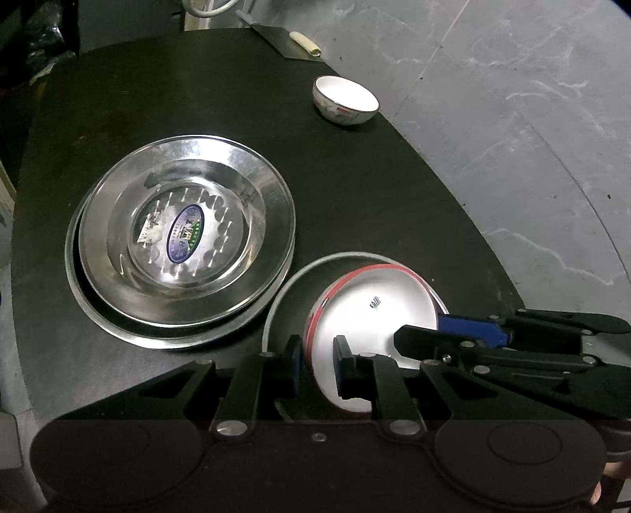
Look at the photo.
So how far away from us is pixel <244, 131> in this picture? I'd say 11.3 inches.
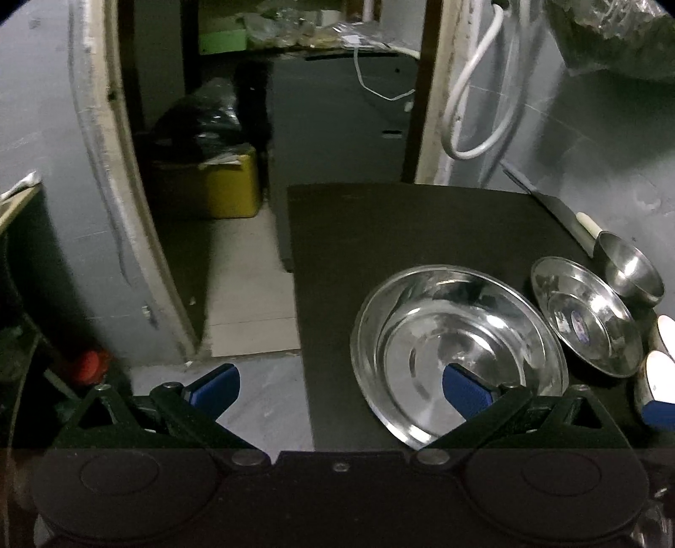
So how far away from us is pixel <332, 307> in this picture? I'd say 10.0 inches.
